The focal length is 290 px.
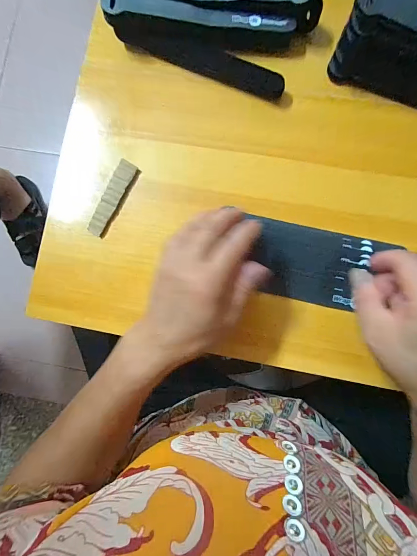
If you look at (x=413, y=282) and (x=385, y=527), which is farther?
(x=413, y=282)

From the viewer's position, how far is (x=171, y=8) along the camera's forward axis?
302mm

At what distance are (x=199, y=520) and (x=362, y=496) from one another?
0.107 metres

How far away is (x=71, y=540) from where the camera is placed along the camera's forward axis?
154 millimetres

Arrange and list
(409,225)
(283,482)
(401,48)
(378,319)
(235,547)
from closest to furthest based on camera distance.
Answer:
(235,547) < (283,482) < (378,319) < (401,48) < (409,225)

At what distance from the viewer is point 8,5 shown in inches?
51.24

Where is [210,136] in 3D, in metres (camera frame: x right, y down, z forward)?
(0.002, -0.159, 0.328)

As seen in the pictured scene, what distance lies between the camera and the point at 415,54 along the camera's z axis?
10.66 inches

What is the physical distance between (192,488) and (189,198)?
0.263 meters

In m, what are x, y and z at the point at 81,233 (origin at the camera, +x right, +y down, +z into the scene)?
(-0.139, -0.048, 0.319)

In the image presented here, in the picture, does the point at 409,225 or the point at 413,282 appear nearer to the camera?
the point at 413,282

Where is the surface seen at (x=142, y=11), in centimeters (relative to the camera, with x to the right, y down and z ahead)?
(-6.8, -27.3, 30.0)

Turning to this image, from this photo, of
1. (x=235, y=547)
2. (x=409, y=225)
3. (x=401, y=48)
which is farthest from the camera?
(x=409, y=225)

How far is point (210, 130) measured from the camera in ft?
1.080

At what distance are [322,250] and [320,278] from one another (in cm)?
3.0

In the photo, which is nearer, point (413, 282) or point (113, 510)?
point (113, 510)

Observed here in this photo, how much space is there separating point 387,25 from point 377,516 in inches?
15.26

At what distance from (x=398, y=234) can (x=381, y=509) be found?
0.261 meters

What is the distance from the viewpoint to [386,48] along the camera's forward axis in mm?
275

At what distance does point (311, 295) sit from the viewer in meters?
0.301

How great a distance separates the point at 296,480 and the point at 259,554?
50mm

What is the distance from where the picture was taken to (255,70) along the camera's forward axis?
12.38 inches

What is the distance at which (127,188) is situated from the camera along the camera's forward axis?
32.2 cm
